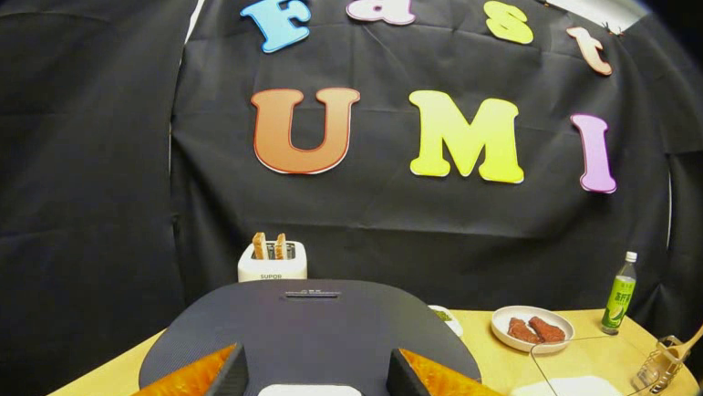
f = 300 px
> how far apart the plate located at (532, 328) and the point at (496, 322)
9.3 centimetres
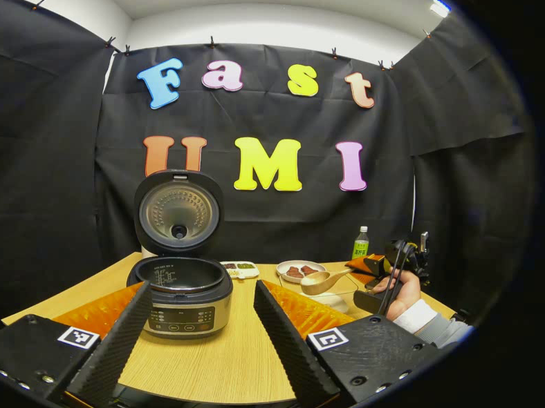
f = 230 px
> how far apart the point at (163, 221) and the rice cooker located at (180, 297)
23.3 centimetres
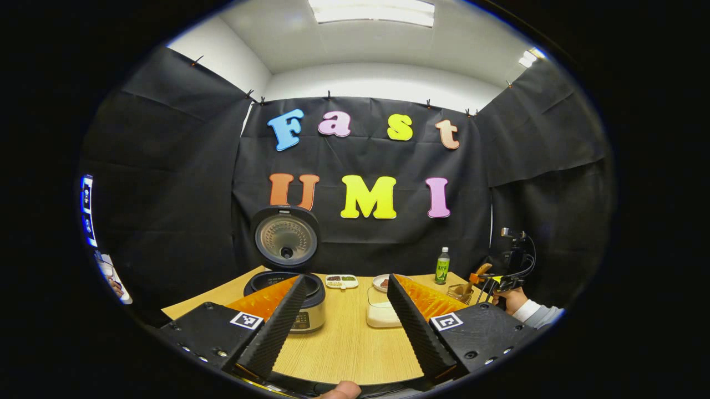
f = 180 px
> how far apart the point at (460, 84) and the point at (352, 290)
225.3 centimetres
